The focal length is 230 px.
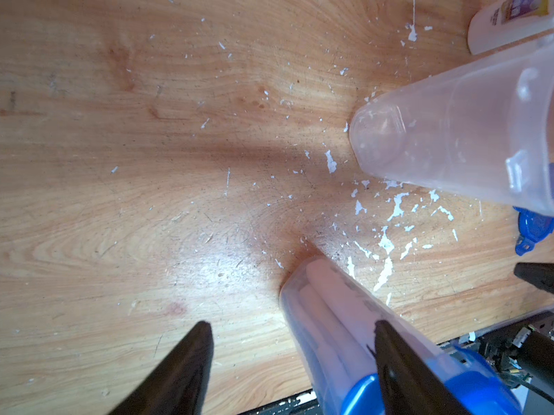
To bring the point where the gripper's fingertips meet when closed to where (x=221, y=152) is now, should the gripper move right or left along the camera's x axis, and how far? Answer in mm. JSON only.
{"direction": "left", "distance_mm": 49}

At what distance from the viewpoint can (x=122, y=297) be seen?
18.3 cm

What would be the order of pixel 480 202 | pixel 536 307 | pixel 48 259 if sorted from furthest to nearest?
pixel 536 307, pixel 480 202, pixel 48 259

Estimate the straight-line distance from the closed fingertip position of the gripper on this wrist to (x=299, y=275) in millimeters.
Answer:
112

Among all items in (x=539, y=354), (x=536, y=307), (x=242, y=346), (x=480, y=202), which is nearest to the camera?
(x=242, y=346)

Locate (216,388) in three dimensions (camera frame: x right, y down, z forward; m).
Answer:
(-0.054, 0.155, 0.222)

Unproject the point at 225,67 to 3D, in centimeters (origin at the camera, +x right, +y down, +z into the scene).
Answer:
(-3.7, -9.6, 17.1)

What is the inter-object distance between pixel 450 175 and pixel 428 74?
0.157m

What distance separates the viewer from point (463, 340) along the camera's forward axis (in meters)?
0.331

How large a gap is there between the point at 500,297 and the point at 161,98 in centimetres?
50.0

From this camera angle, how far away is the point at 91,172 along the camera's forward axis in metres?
0.162

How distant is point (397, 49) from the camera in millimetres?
207

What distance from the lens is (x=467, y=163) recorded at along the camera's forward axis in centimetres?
11.0

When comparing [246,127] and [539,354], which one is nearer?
[246,127]

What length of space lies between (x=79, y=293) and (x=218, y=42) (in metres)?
0.193

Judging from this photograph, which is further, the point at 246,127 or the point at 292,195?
the point at 292,195

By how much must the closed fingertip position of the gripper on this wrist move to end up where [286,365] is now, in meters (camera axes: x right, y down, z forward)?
(0.003, 0.102, 0.145)

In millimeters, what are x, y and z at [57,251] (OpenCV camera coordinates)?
(-145, 27, 166)

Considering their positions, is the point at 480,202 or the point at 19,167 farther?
the point at 480,202

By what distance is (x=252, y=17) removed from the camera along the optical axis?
169 millimetres

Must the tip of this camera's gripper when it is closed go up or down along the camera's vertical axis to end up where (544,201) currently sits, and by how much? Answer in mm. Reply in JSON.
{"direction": "up", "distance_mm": 50}

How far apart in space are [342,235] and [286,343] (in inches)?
4.54

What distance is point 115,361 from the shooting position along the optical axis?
192 millimetres

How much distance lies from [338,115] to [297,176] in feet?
0.208

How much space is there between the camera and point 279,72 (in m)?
0.182

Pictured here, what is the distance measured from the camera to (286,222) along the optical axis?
0.688 ft

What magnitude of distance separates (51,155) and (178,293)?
0.121 m
